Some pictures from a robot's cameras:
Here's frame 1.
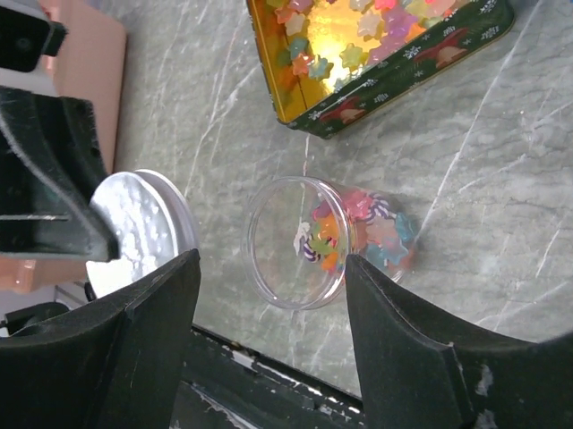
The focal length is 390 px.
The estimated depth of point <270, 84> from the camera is 12.6in.
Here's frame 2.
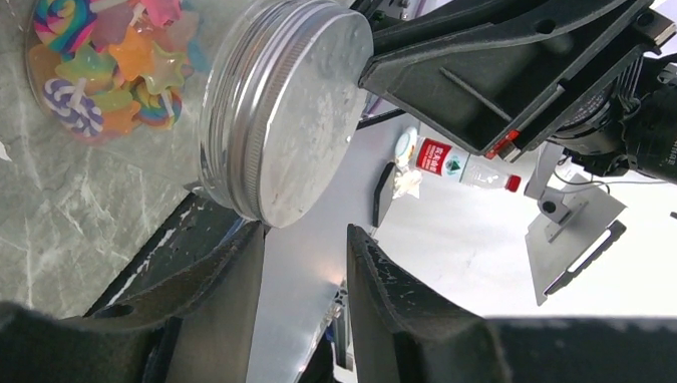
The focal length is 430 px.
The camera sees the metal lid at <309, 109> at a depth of 5.7in.
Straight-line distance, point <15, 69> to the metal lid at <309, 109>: 4.5in.
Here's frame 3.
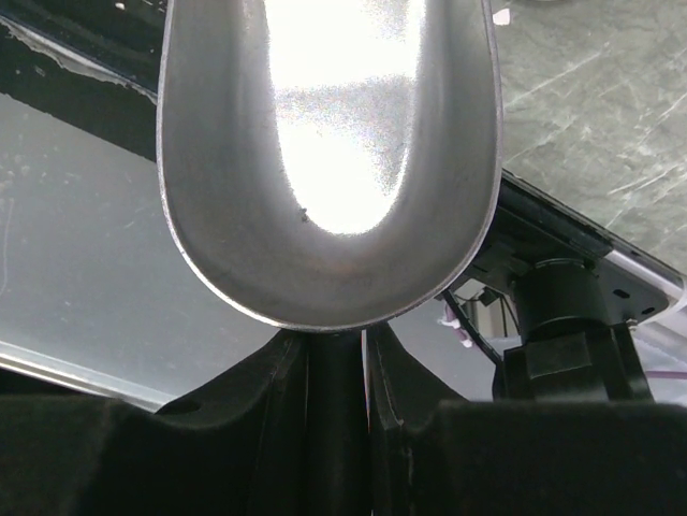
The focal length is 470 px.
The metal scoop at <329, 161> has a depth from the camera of 5.6in.
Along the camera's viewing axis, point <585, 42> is 9.6in out.
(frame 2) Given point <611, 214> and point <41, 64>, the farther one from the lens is point <611, 214>.
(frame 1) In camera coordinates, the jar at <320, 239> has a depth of 12.1in.
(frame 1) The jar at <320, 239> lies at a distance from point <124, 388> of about 9.3in.
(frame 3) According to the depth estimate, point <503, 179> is 12.4in from the camera.
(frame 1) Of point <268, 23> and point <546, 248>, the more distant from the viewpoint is point <268, 23>.
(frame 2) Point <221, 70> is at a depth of 5.0in.
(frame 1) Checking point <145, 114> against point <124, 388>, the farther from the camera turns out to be point <145, 114>.
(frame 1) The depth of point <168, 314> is 4.4in.
